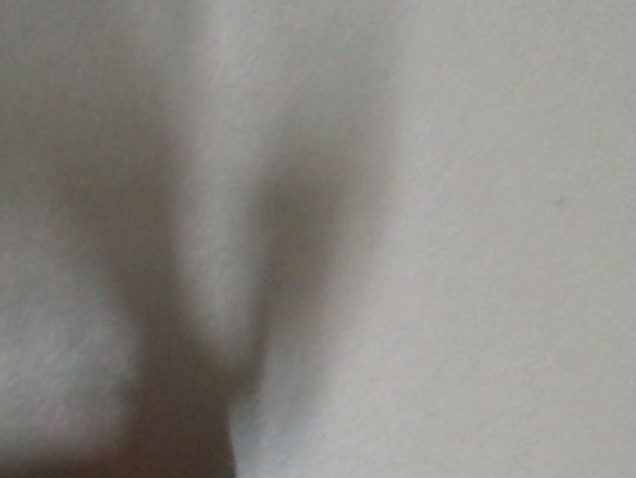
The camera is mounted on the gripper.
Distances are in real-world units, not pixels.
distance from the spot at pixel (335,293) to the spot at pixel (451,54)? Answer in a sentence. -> The distance separating the spot at pixel (335,293) and the spot at pixel (451,54) is roughly 42 millimetres.
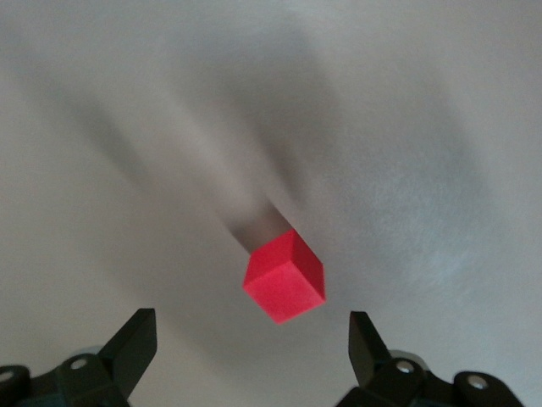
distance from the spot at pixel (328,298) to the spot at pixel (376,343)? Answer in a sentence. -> The distance separating the spot at pixel (328,298) and the spot at pixel (376,343) is roughly 97 millimetres.
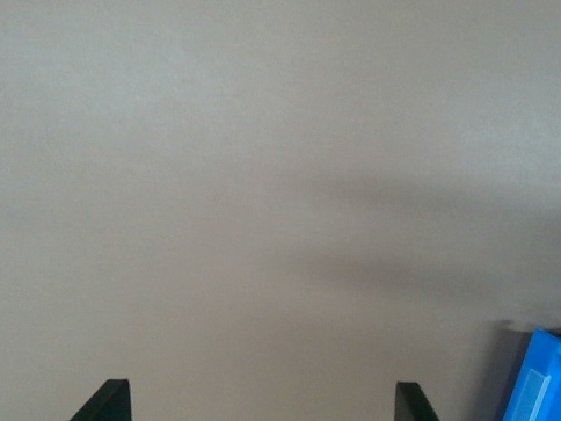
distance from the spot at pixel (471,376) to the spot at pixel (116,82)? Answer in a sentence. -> The distance separating the spot at pixel (471,376) and the spot at pixel (116,82) is roughly 586 millimetres.
